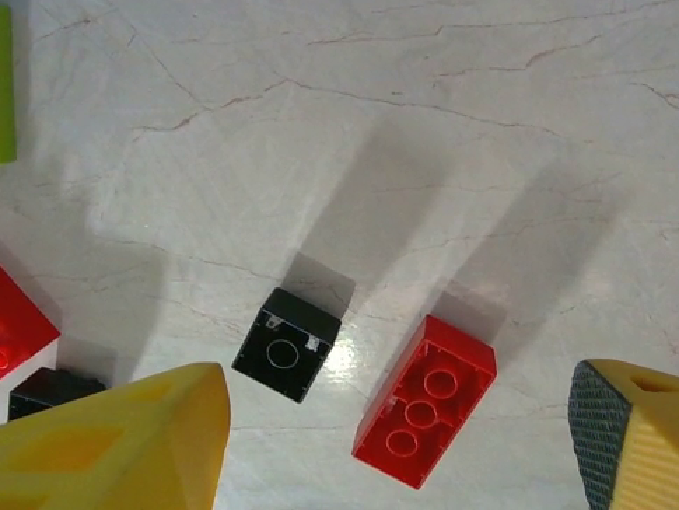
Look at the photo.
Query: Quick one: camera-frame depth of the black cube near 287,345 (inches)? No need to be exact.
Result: 9 inches
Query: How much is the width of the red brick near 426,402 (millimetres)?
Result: 35 millimetres
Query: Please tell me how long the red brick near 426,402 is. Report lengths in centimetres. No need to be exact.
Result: 7 centimetres
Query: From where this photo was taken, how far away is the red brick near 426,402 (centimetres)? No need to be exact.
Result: 22 centimetres
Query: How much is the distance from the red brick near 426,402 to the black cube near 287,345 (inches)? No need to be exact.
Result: 2 inches
